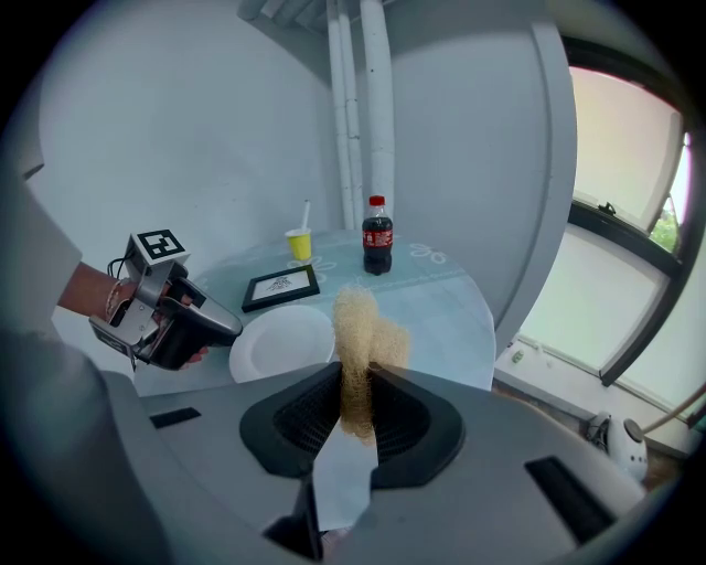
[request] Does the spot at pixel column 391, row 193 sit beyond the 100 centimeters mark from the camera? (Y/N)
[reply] N
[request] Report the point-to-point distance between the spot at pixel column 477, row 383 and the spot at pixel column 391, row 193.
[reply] 62.1 centimeters
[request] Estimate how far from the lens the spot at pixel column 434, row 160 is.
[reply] 53.0 centimeters
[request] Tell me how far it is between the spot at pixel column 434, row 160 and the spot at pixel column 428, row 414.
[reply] 76.7 centimeters
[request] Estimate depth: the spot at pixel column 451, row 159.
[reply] 48.9 centimeters
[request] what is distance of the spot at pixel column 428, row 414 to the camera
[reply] 4.9 centimeters
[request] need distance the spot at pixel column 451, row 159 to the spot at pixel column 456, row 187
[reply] 10.7 centimeters
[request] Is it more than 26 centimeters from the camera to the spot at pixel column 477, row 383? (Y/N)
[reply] N
